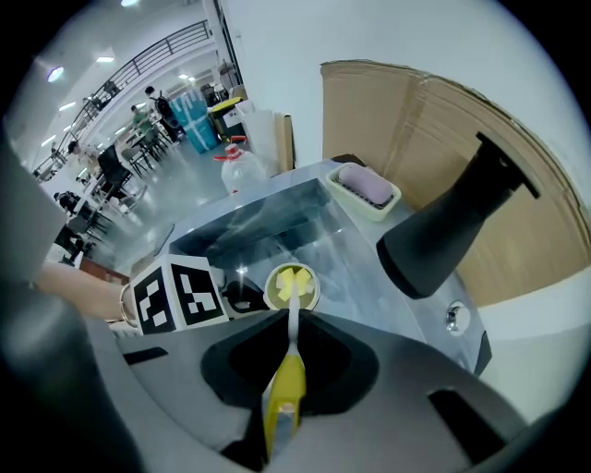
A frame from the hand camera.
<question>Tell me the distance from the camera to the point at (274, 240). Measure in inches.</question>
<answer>14 inches</answer>
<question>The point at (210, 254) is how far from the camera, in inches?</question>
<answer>12 inches</answer>
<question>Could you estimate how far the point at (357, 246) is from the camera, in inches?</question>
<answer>9 inches</answer>
